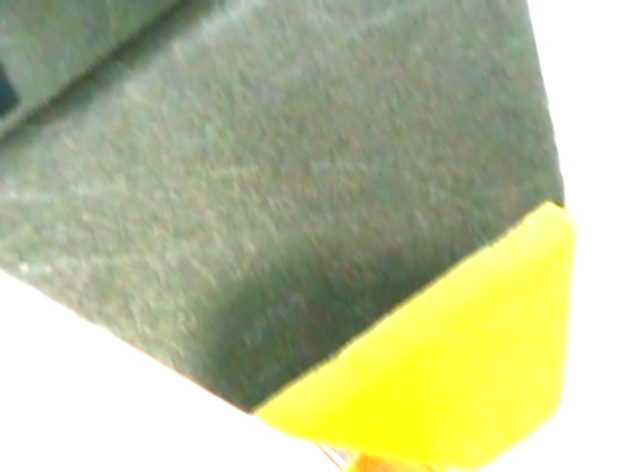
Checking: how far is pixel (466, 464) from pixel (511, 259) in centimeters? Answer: 3.8
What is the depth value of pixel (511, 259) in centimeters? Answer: 6.0
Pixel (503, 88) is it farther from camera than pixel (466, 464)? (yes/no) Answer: No
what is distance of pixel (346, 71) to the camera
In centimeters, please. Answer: 5.7
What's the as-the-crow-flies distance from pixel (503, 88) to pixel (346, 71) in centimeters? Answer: 1.3
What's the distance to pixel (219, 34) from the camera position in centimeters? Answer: 5.6
